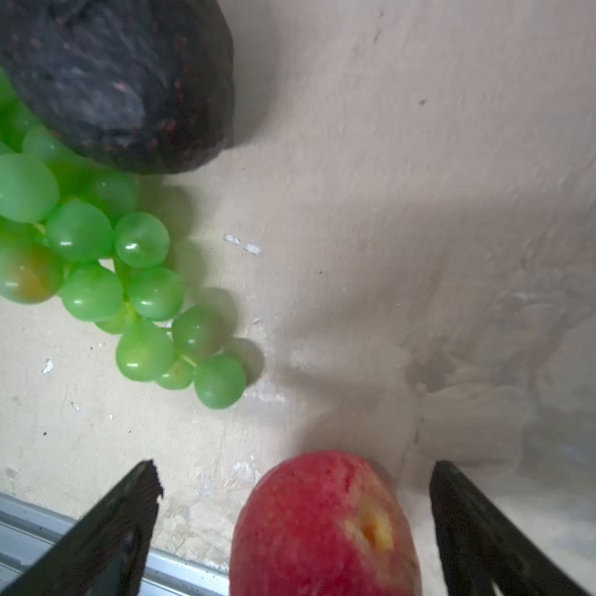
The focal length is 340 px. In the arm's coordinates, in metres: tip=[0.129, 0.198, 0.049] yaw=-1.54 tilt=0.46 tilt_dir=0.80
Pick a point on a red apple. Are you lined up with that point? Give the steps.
Red apple: at (321, 532)
Where the gripper would land: (322, 420)
Gap right in the image: about 0.011 m
Gap up in the image: about -0.006 m
Image right, in the arm's axes = (cos(yaw), sin(yaw)) = (cos(-1.54), sin(-1.54)) = (0.031, -1.000)
Image up, in the arm's axes = (-sin(yaw), cos(yaw)) = (1.000, 0.031)
Move = gap right * image right + gap up * image up = 0.011 * (0.031, -1.000) + (-0.006) * (1.000, 0.031) = (-0.006, -0.011) m
Goal = tip + move = (0.129, 0.198) + (-0.006, -0.011) = (0.123, 0.187) m
Length of the move = sqrt((-0.006)^2 + (-0.011)^2) = 0.013 m
Lined up (within 0.02 m)? 0.013 < 0.02, so yes
